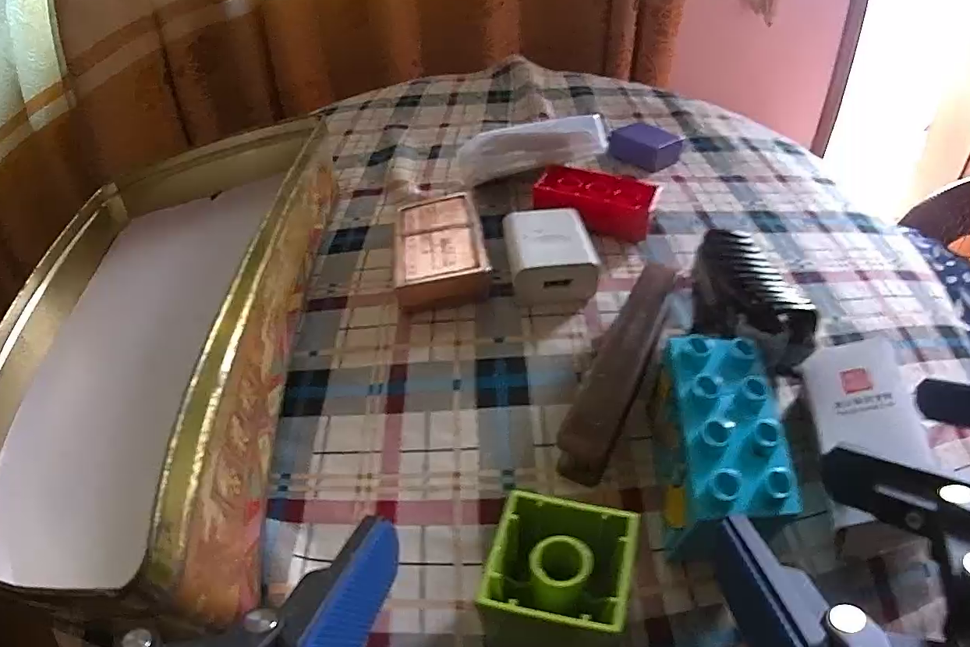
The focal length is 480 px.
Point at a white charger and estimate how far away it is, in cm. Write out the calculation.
Pixel: (556, 264)
Edges: (509, 261), (596, 252)
Size in pixels = √((596 - 509)² + (261 - 252)²) = 87 px
Real size ≈ 3.8 cm
Depth = focal length × real size / size in pixels = 480 × 3.8 / 87 = 21.0 cm
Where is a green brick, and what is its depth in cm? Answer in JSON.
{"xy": [582, 627], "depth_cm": 9.2}
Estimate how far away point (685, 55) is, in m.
0.703
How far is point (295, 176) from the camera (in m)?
0.185
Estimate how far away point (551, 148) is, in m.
0.243
